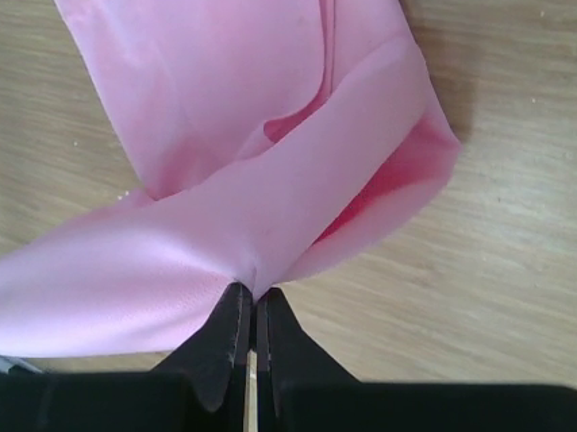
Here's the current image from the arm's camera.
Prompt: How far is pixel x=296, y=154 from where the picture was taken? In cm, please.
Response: 19.0cm

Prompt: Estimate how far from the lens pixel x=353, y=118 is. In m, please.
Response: 0.212m

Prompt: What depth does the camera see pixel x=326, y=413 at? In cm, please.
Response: 3.3cm

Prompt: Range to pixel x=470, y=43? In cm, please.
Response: 26.2cm

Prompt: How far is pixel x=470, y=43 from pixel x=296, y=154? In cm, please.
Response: 12.8cm

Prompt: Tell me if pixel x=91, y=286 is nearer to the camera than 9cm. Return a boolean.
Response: false

